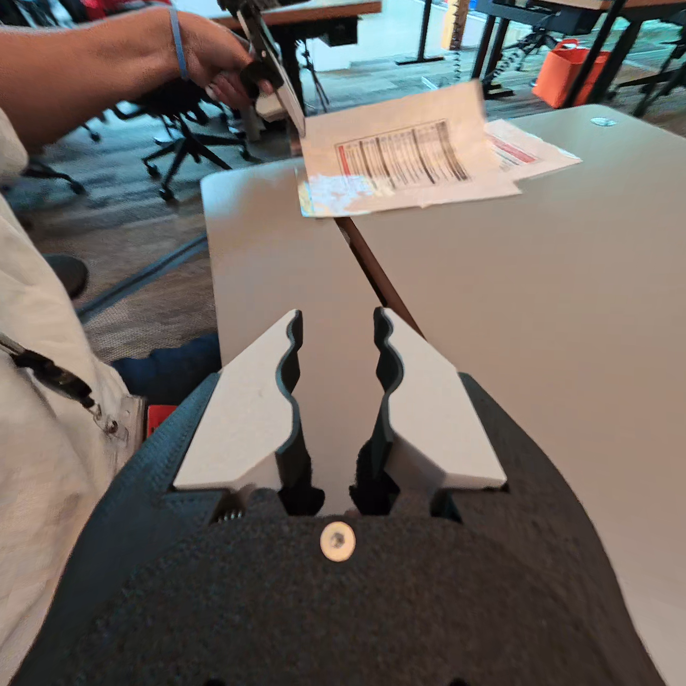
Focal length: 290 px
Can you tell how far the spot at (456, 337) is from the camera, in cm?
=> 26cm
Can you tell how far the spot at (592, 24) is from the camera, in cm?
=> 146cm
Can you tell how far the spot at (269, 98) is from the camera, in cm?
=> 42cm
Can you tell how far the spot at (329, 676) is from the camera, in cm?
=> 4cm
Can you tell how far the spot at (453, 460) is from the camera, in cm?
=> 7cm
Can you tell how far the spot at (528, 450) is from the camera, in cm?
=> 7cm
